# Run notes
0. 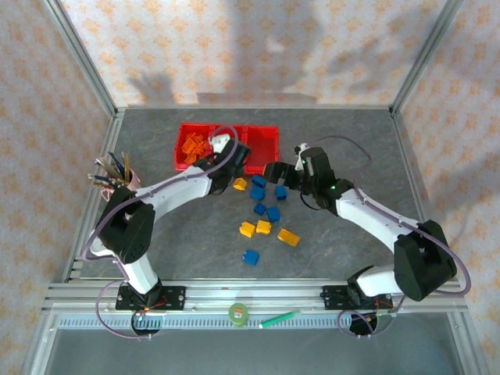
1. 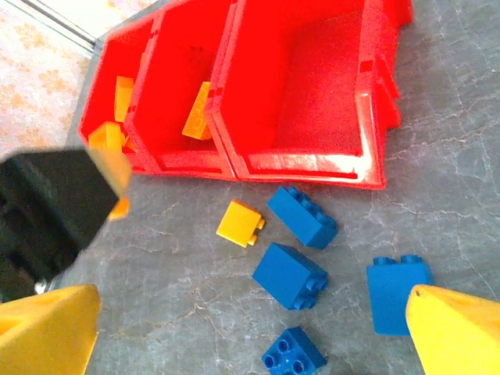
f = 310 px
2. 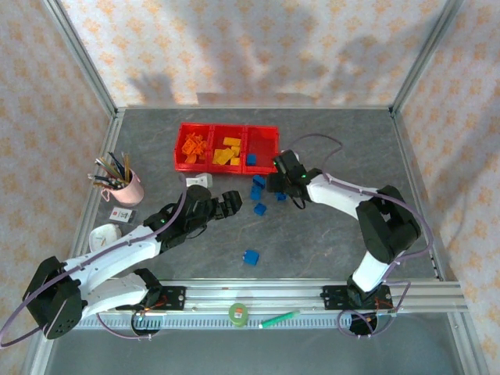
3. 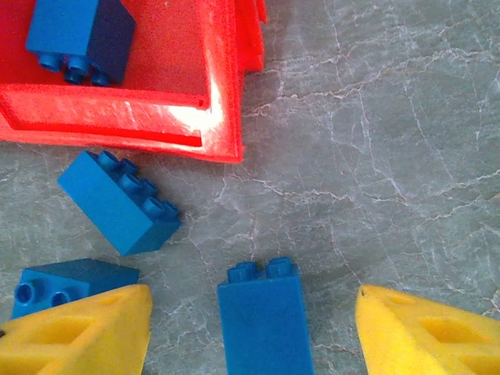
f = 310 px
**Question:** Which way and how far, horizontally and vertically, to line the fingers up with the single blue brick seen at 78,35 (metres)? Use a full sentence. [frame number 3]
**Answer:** To point right at the single blue brick seen at 78,35, I need to shift 0.081 m to the left and 0.073 m up.

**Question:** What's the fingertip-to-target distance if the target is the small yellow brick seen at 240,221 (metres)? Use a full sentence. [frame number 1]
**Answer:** The small yellow brick seen at 240,221 is located 0.171 m from the end effector's fingertips.

